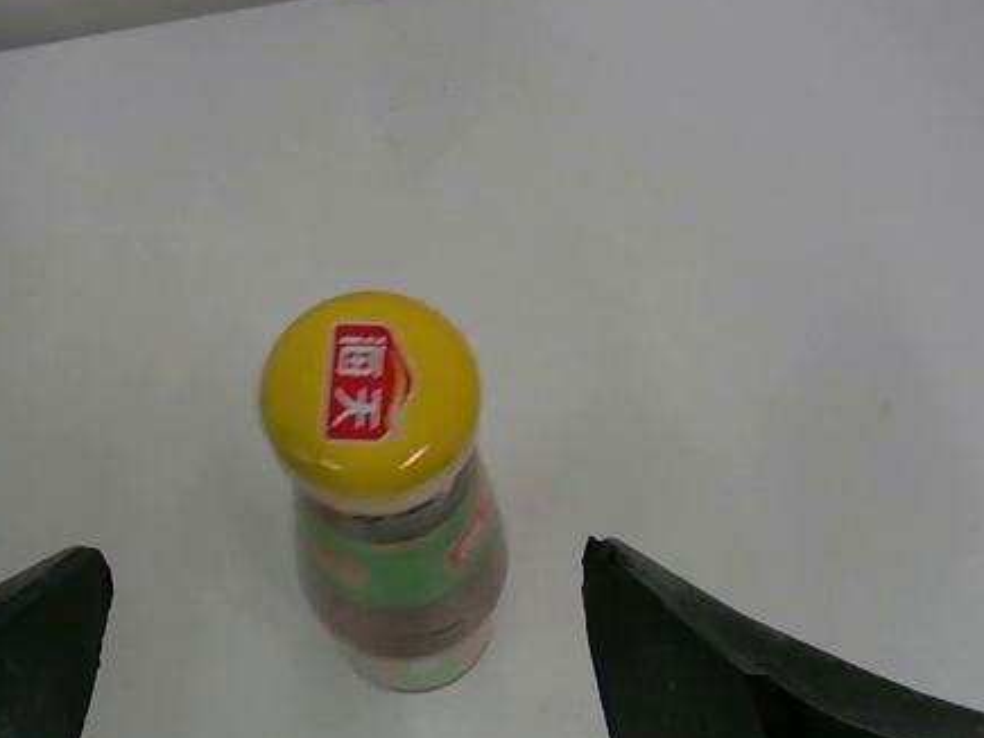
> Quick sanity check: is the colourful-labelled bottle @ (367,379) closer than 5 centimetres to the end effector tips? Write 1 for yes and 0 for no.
1
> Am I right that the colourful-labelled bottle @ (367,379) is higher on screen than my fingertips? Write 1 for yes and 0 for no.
1
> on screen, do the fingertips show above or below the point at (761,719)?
above
